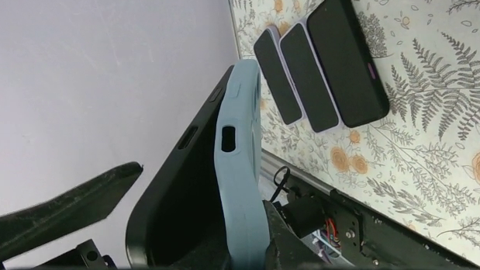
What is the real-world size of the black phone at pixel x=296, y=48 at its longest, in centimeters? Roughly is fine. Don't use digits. Fifteen centimetres
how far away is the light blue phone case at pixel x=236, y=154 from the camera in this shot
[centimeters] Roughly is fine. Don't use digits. Twelve centimetres
